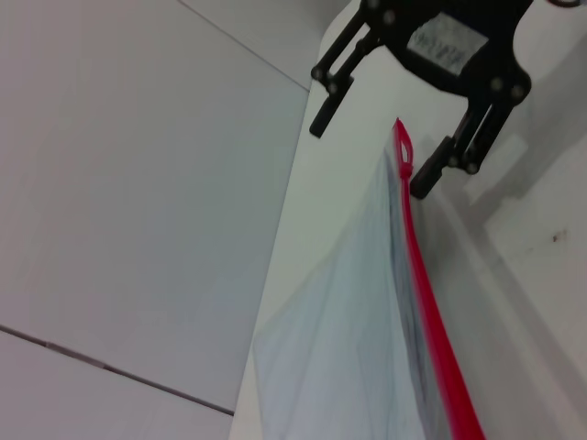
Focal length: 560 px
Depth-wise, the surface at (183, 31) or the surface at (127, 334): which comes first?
The surface at (127, 334)
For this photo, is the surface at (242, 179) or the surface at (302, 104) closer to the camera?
The surface at (242, 179)
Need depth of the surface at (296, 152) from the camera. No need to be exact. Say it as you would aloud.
Fifty-four centimetres
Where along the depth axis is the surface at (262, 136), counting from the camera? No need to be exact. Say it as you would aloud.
Fifty-two centimetres
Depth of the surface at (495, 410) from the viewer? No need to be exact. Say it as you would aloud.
Twenty-three centimetres
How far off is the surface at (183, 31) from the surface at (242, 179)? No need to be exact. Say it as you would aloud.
Fourteen centimetres
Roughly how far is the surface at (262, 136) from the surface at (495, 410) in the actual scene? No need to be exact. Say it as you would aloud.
Thirty-four centimetres
